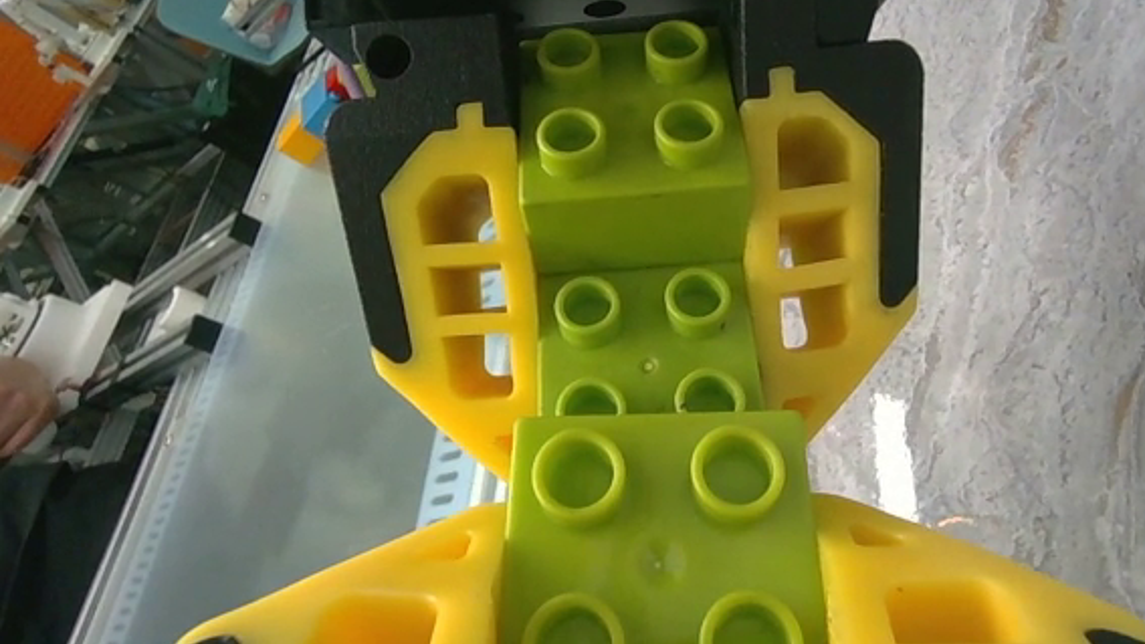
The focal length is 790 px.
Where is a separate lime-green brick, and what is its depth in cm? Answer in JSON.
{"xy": [667, 606], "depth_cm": 7.5}
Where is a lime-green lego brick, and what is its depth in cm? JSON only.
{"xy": [620, 354], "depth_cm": 11.2}
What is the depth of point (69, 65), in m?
3.071
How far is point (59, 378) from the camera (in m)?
0.860
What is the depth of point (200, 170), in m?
3.585
